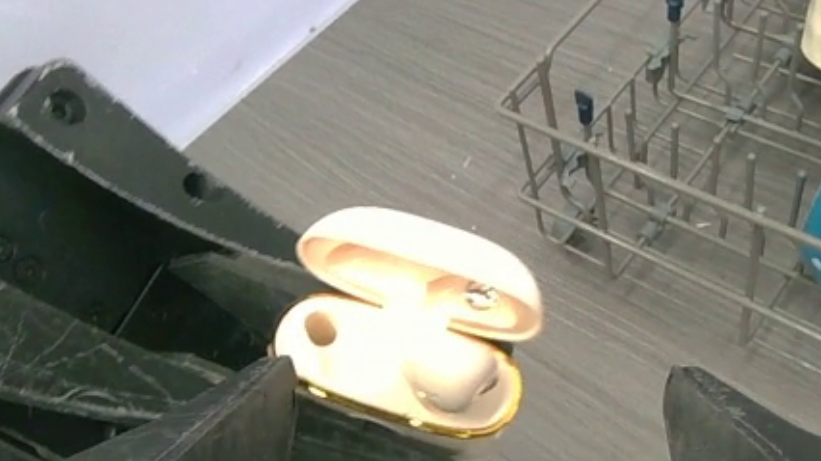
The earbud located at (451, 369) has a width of 0.7 inches.
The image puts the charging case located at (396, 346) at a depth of 6.1 inches.
